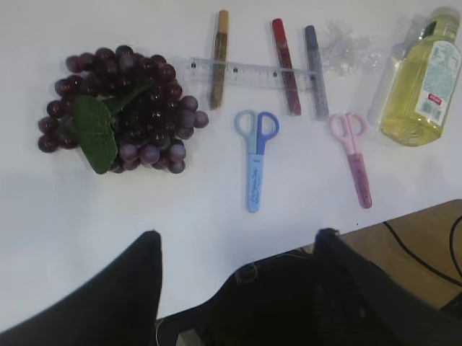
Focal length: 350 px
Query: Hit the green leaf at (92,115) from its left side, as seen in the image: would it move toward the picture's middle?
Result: Yes
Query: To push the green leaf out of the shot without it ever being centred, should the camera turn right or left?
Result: Right
